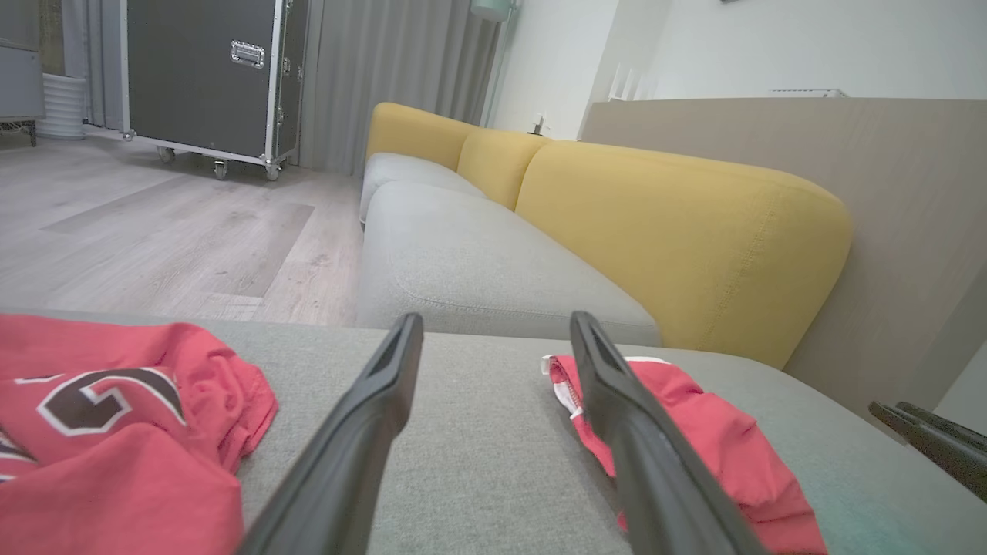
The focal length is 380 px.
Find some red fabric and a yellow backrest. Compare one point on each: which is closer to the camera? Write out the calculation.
Red fabric: pixel (721, 430), depth ≈ 26.9 cm
Yellow backrest: pixel (714, 236), depth ≈ 74.4 cm
Comparison: 26.9 < 74.4
Closer: red fabric
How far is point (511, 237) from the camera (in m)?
0.988
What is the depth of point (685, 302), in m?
0.783
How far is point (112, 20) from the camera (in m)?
2.347
